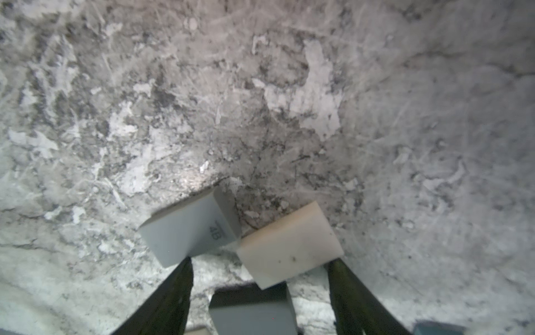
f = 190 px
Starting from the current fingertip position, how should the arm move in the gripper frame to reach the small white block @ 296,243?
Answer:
0.6 inches right; 0.8 inches up; 0.1 inches back
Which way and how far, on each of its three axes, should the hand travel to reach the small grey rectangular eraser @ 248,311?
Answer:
0.3 inches left; 0.8 inches down; 0.3 inches back
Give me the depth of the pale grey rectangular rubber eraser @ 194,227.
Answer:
3.5 inches
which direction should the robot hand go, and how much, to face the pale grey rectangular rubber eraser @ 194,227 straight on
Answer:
1.3 inches left; 0.9 inches up
